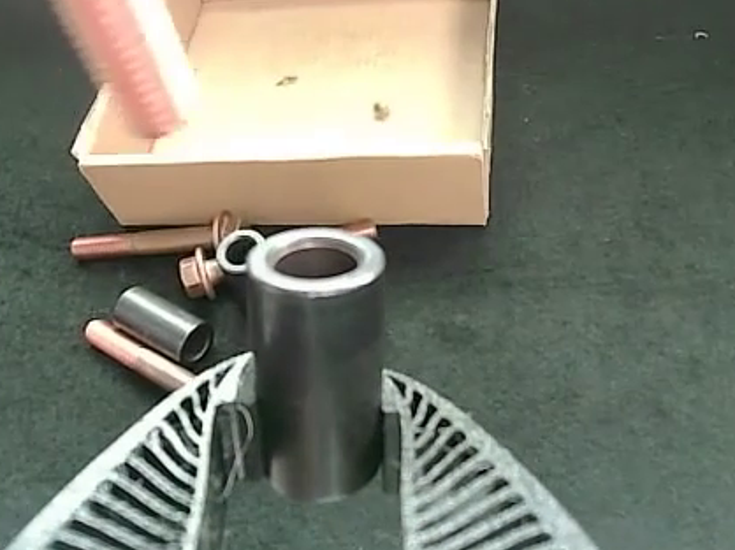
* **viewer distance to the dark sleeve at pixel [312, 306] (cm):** 11.0
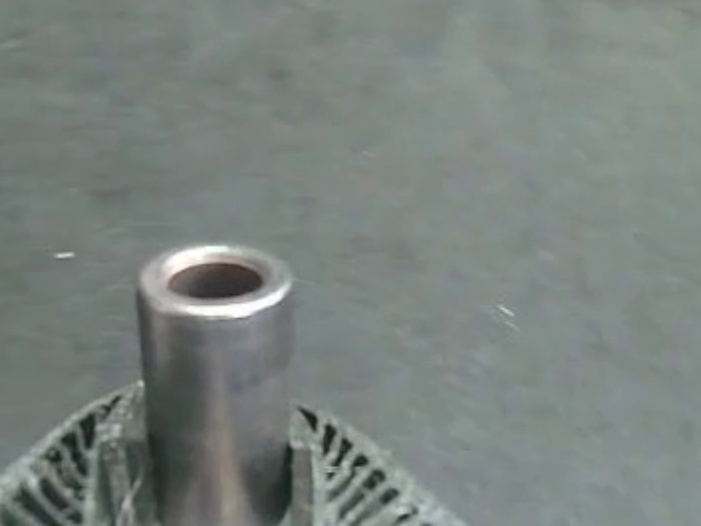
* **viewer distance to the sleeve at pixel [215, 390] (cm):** 11.1
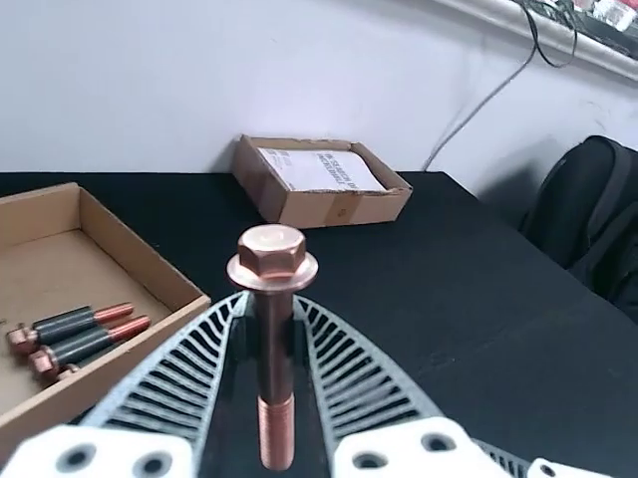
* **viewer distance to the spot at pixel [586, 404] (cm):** 41.8
